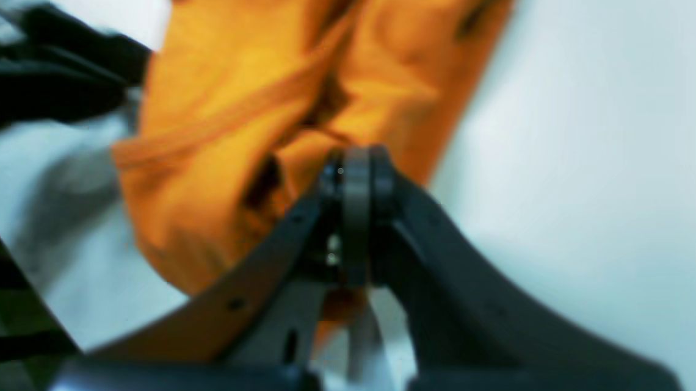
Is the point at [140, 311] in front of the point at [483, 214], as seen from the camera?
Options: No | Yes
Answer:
No
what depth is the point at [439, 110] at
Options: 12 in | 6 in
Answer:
6 in
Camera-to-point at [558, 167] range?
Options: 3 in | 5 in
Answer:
5 in
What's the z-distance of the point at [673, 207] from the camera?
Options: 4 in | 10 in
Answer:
4 in
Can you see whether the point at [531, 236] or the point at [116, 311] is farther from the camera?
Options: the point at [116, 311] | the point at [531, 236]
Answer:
the point at [116, 311]
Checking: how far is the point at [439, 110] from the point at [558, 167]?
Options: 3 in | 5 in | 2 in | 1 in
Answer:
2 in
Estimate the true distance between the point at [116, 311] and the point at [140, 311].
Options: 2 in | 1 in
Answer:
1 in
